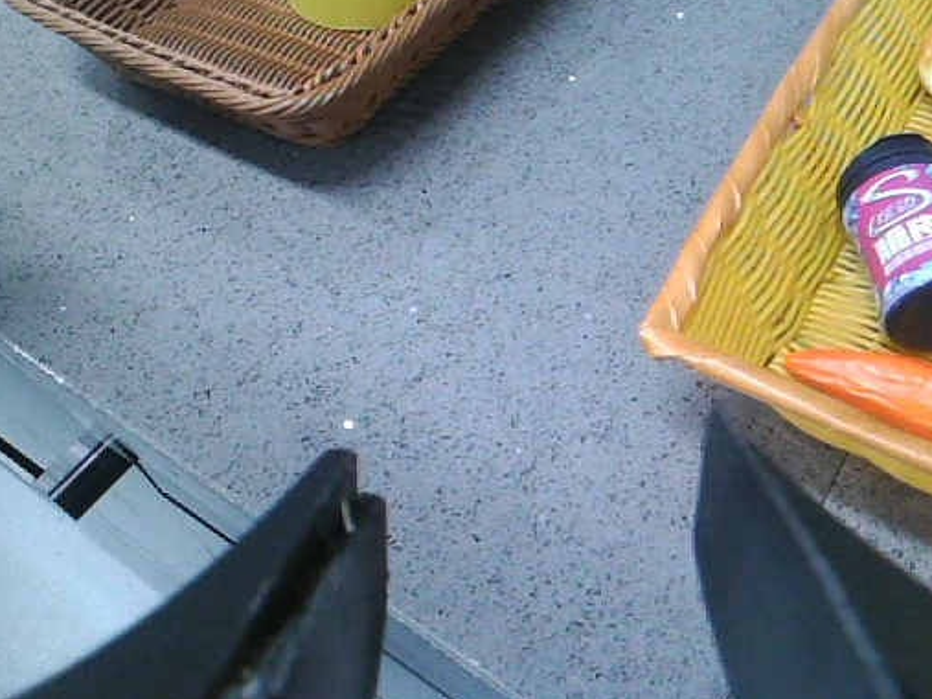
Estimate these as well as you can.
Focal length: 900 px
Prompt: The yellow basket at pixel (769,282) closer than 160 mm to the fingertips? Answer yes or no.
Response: no

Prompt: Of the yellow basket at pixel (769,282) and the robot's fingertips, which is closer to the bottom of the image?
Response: the robot's fingertips

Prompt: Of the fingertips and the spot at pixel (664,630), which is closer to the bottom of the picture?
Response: the spot at pixel (664,630)

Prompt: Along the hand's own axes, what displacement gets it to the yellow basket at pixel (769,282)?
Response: right: 97 mm, then down: 65 mm, then forward: 240 mm

